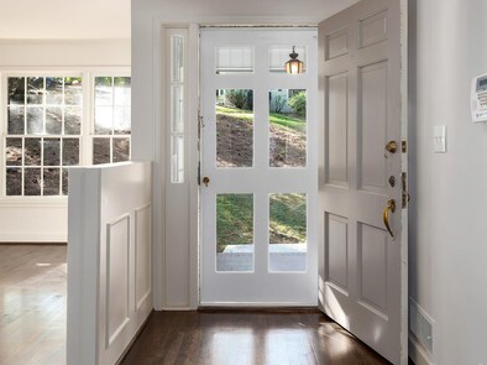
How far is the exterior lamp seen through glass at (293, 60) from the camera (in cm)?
367.0
